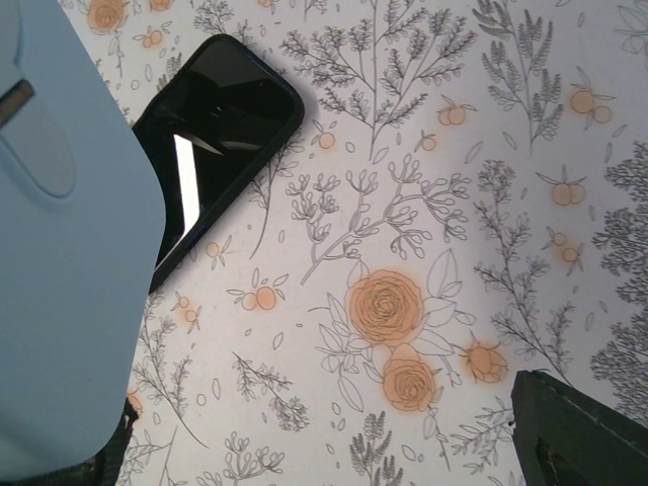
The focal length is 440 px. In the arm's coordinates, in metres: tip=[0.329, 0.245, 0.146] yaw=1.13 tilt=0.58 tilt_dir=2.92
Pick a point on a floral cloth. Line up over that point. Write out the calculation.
Floral cloth: at (482, 232)
Going straight down, the gripper lands at: (366, 341)
Offset right in the picture ≈ 0.060 m
Offset up in the picture ≈ 0.055 m
Picture right, in the arm's axes = (cos(yaw), sin(yaw)) = (cos(1.13), sin(1.13)) = (0.427, 0.904)
Picture up, in the arm's axes = (-sin(yaw), cos(yaw)) = (-0.904, 0.427)
Move = offset right * picture right + offset up * picture up = 0.060 * (0.427, 0.904) + 0.055 * (-0.904, 0.427) = (-0.024, 0.078) m
New position = tip + move = (0.329, 0.245) + (-0.024, 0.078) = (0.305, 0.323) m
Length of the move = sqrt((-0.024)^2 + 0.078^2) = 0.082 m
Lined up to begin with (within 0.02 m)? 0.082 >= 0.02, so no
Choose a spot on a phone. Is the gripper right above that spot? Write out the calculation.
Phone: at (220, 118)
Going straight down, the gripper lands at: (366, 341)
Offset right in the picture ≈ -0.077 m
Offset up in the picture ≈ 0.123 m
Picture right, in the arm's axes = (cos(yaw), sin(yaw)) = (cos(1.13), sin(1.13)) = (0.427, 0.904)
Picture up, in the arm's axes = (-sin(yaw), cos(yaw)) = (-0.904, 0.427)
Move = offset right * picture right + offset up * picture up = -0.077 * (0.427, 0.904) + 0.123 * (-0.904, 0.427) = (-0.144, -0.017) m
New position = tip + move = (0.329, 0.245) + (-0.144, -0.017) = (0.185, 0.228) m
Length of the move = sqrt((-0.144)^2 + (-0.017)^2) = 0.145 m
Lined up (within 0.02 m)? 0.145 >= 0.02, so no
